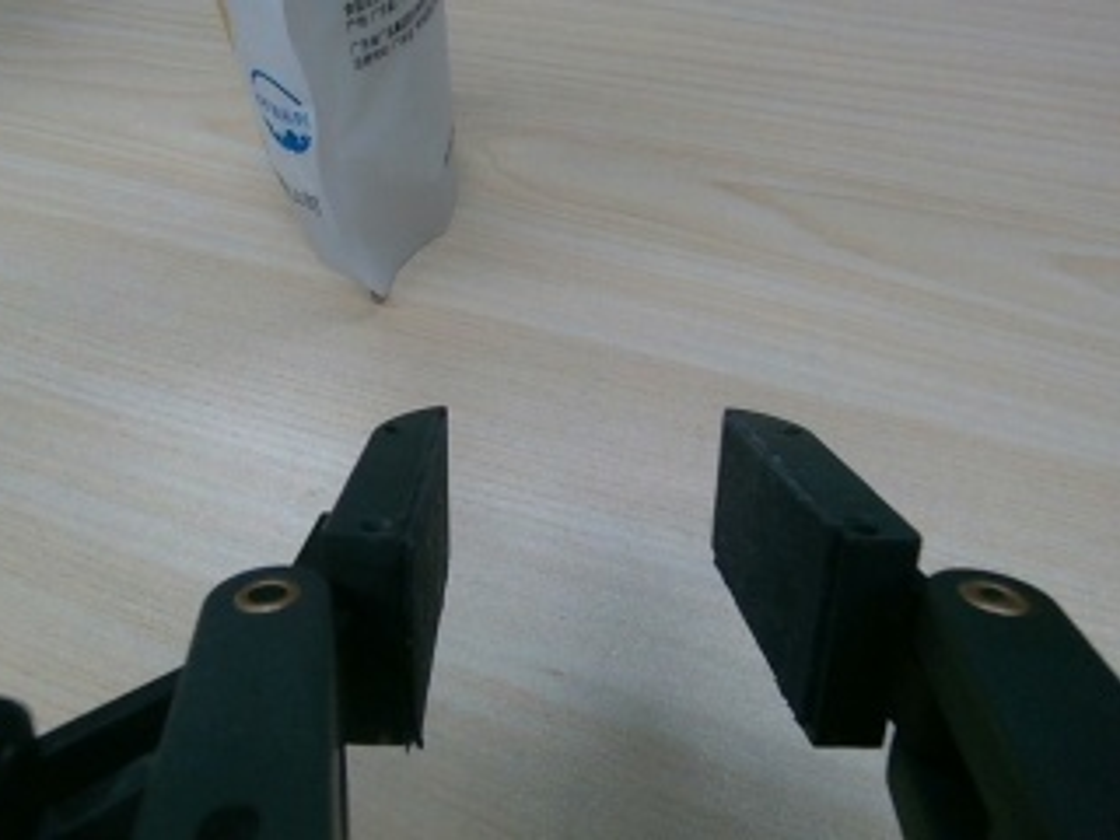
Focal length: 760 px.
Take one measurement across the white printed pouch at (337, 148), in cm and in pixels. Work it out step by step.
Actual size: about 4.2 cm
Edge pixels: (266, 151), (448, 144)
Apparent size = sqrt((448 - 266)^2 + (151 - 144)^2) = 182 px
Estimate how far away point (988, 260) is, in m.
0.192
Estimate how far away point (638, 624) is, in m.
0.136
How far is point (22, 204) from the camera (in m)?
0.216
